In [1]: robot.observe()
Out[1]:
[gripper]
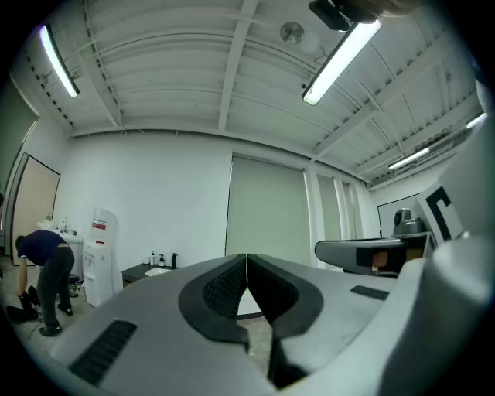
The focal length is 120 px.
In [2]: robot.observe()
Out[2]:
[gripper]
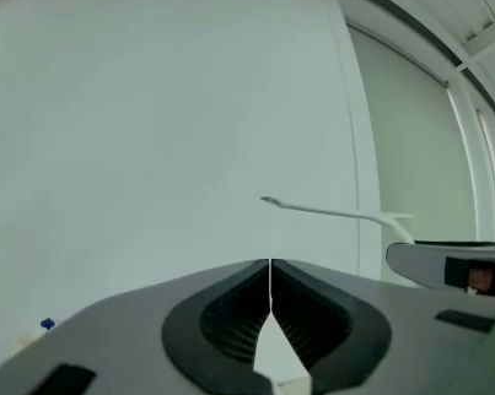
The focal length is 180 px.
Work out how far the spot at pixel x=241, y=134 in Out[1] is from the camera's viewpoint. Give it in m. 1.74m
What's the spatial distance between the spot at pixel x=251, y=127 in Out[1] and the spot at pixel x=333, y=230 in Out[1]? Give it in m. 2.62m
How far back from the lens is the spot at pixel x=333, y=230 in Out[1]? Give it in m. 2.13m
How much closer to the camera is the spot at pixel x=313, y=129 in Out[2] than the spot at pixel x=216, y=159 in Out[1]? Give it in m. 1.21m
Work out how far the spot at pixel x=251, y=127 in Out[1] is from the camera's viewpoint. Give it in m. 1.78m
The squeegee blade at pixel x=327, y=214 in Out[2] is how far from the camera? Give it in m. 0.47m
